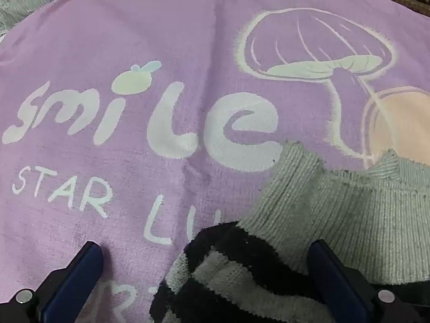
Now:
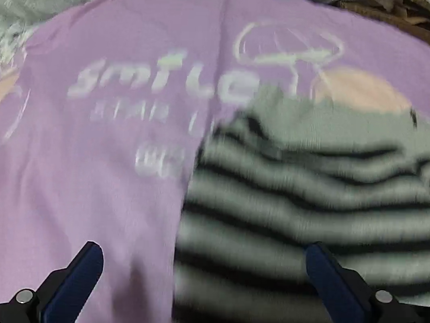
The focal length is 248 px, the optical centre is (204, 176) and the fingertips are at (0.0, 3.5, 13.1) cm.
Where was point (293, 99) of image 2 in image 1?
[340, 166]
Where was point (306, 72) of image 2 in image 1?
[351, 90]
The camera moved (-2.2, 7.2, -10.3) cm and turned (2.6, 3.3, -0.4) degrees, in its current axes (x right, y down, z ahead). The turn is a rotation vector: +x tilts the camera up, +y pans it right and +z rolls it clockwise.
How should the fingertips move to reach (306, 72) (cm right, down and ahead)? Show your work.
Same point in image 1: (351, 90)
Lens distortion: too large to triangulate
Depth ≈ 27.1 cm
Right of the camera ≈ 12.7 cm
Down from the camera ≈ -12.9 cm
From the fingertips = (right, down, depth) - fingertips = (12.7, -12.9, 27.1) - (0.0, 3.5, 13.1) = (12.7, -16.4, 14.0) cm
Would closing now pinch that exact spot? no
